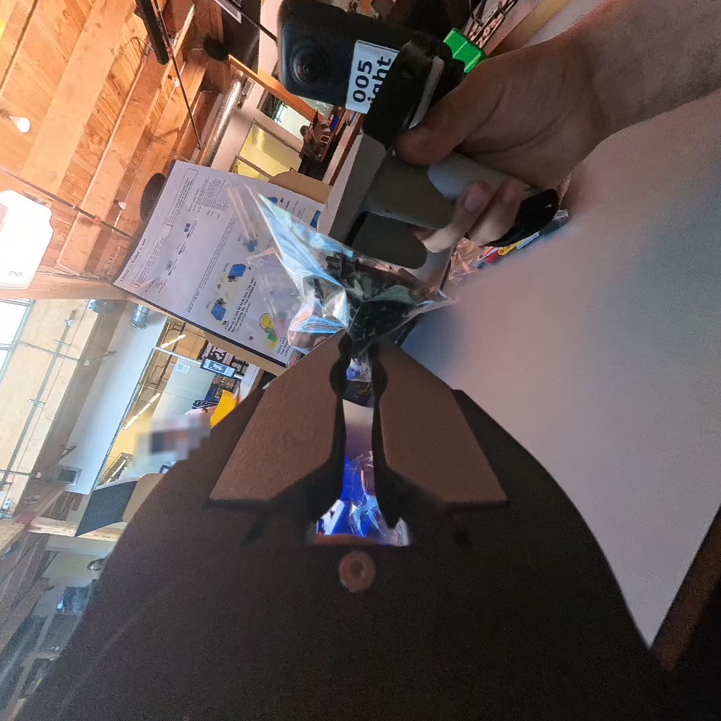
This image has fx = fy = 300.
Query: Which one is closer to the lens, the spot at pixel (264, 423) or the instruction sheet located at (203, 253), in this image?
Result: The spot at pixel (264, 423)
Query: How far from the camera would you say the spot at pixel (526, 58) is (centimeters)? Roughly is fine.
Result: ~15 centimetres
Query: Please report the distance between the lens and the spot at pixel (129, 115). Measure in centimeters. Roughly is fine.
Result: ~438 centimetres
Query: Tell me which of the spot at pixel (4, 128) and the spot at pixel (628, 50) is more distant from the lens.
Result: The spot at pixel (4, 128)
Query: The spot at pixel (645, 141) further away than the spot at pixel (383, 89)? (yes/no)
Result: Yes
